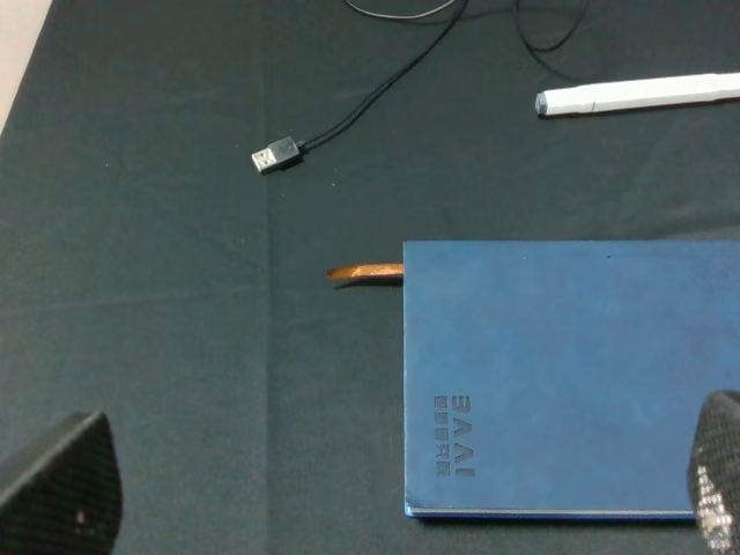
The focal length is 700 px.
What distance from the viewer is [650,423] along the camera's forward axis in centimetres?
34.8

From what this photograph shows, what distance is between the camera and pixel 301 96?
0.50 m

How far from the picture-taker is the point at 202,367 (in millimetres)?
385

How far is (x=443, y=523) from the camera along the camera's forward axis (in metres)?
0.34

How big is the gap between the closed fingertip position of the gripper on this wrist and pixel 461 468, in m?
0.23

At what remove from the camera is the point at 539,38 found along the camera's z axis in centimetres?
52.5

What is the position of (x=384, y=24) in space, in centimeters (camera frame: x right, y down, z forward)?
(0.7, -19.6, 53.9)

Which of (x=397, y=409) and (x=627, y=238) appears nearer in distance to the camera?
(x=397, y=409)

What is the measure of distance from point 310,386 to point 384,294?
70 millimetres

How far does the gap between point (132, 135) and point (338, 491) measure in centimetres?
28.7

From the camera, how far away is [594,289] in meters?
0.39

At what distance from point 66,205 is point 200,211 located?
87 millimetres

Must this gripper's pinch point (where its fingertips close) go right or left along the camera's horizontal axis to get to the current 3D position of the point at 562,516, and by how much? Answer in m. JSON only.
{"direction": "right", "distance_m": 0.083}

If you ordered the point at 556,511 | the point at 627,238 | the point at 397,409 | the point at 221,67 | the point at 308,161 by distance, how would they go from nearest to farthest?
the point at 556,511 → the point at 397,409 → the point at 627,238 → the point at 308,161 → the point at 221,67

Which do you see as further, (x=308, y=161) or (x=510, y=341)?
(x=308, y=161)

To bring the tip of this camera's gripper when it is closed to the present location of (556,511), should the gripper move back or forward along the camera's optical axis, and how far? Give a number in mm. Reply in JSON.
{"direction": "forward", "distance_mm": 204}

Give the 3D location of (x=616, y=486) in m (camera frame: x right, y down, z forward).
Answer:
(0.113, 0.096, 0.332)

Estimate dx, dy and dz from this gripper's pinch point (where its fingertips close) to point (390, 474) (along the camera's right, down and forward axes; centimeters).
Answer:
(0.4, 6.6, 22.5)

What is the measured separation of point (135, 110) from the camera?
1.630ft

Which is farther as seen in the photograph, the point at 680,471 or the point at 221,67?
the point at 221,67

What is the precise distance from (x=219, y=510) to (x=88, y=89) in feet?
1.07

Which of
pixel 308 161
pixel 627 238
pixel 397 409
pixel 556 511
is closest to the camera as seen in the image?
pixel 556 511

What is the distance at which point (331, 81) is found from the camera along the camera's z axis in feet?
1.67

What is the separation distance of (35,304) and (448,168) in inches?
10.42

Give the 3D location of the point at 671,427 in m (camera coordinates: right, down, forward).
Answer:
(0.145, 0.072, 0.346)

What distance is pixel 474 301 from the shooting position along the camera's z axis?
388 mm

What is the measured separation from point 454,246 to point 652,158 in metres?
0.15
